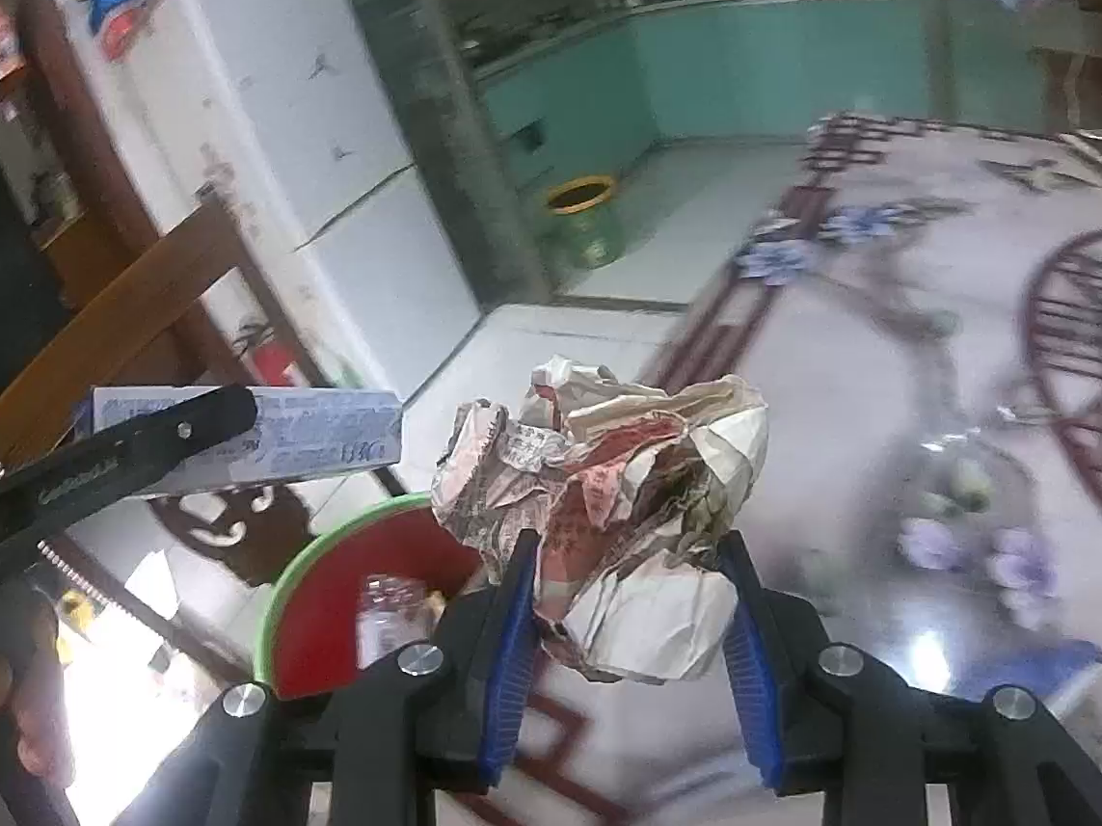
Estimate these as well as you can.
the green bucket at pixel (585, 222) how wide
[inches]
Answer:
About 8.8 inches.
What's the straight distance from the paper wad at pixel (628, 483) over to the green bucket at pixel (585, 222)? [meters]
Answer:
My estimate is 1.954 meters.
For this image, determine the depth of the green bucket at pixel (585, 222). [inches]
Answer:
77.0 inches from the camera.
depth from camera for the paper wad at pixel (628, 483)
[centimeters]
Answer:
Looks like 11.2 centimeters.
